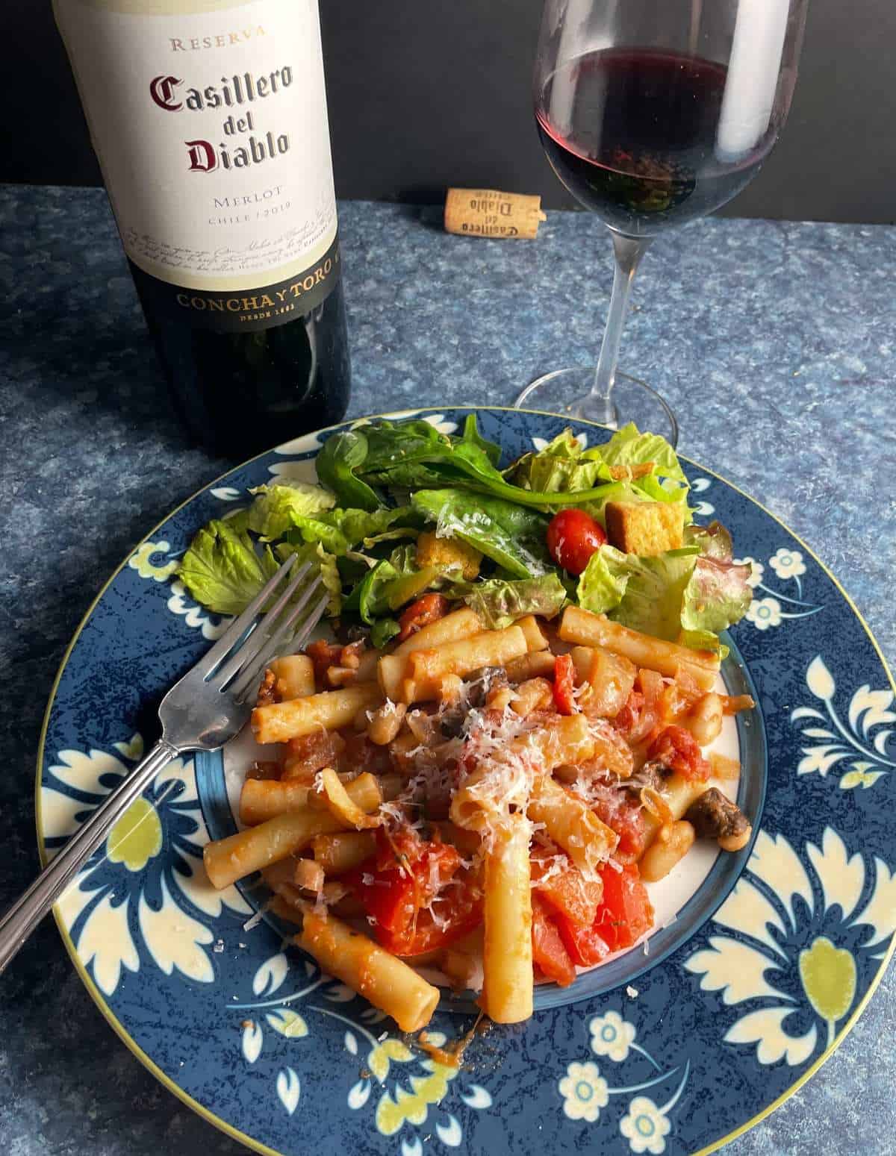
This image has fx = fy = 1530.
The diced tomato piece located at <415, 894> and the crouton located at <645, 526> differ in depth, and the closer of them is the diced tomato piece.
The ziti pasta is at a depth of 44.4 centimetres.
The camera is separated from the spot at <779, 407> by 64.1 centimetres.
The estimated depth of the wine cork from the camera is 69.7 centimetres.
